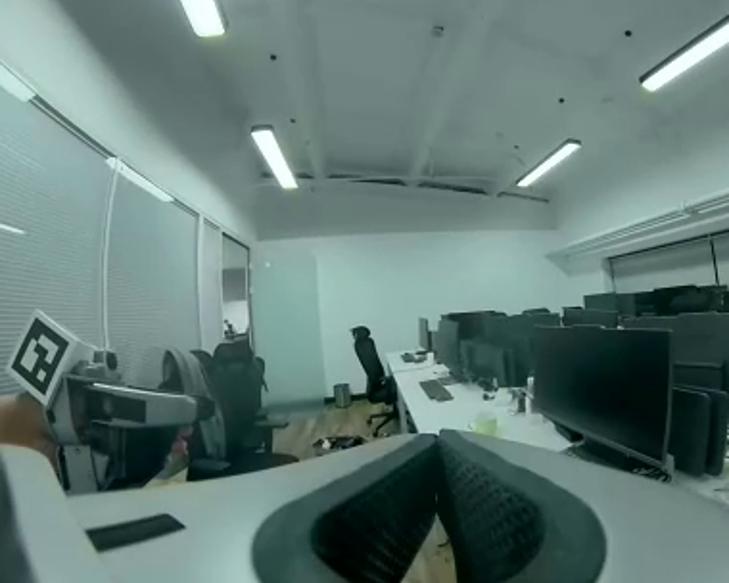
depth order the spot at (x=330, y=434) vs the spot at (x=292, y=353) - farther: The spot at (x=292, y=353)
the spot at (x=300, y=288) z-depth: 4.32 m
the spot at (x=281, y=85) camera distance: 2.72 m
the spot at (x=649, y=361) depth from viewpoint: 0.43 m
